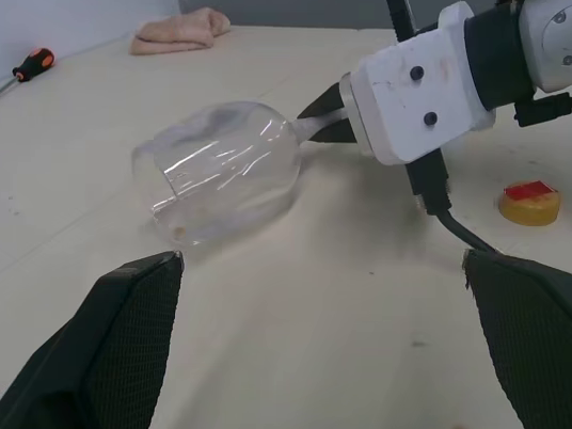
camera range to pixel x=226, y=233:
25.0 cm
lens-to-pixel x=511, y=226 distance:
23.4 cm
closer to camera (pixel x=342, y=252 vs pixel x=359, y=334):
pixel x=359, y=334
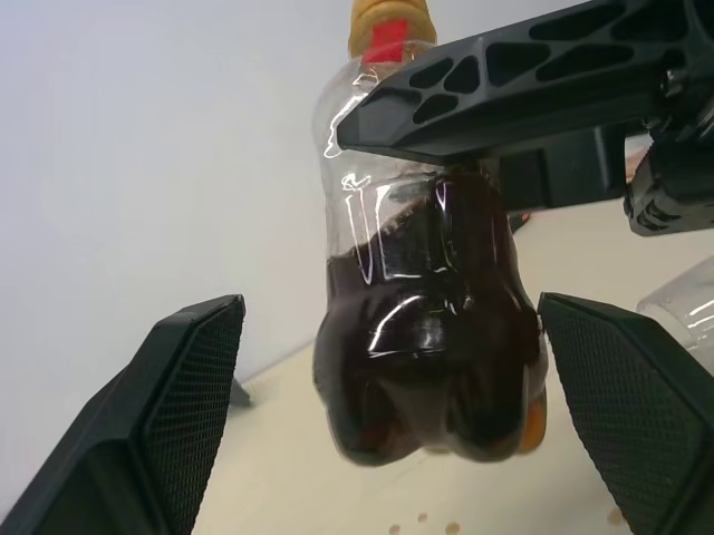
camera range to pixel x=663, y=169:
9.1 cm
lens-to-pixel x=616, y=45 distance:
7.4 cm
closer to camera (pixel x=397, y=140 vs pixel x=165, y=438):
pixel x=165, y=438
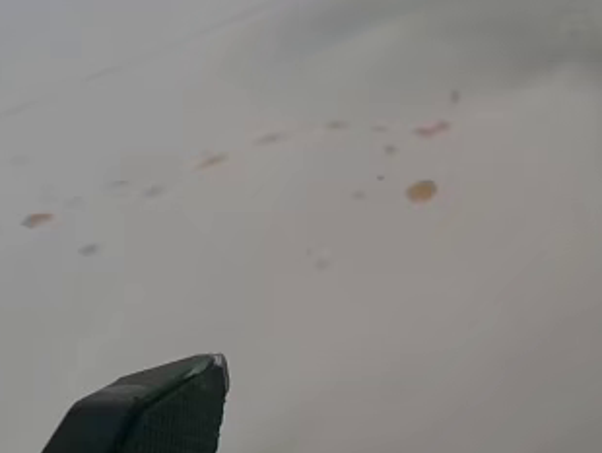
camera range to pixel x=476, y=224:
22.0 cm
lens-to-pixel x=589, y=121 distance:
24.6 cm
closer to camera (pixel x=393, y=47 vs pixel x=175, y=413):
pixel x=175, y=413
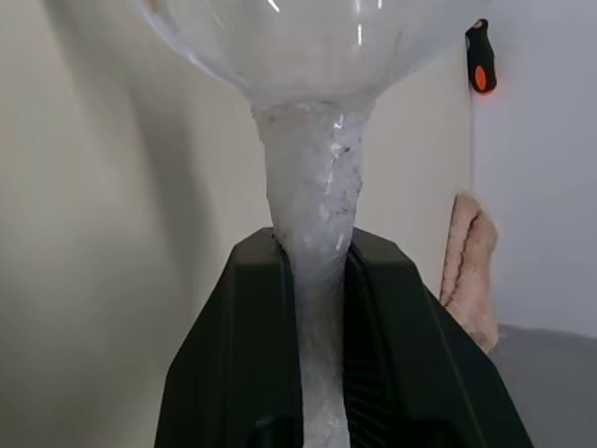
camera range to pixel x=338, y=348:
8.3 cm
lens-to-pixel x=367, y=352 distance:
7.1 cm
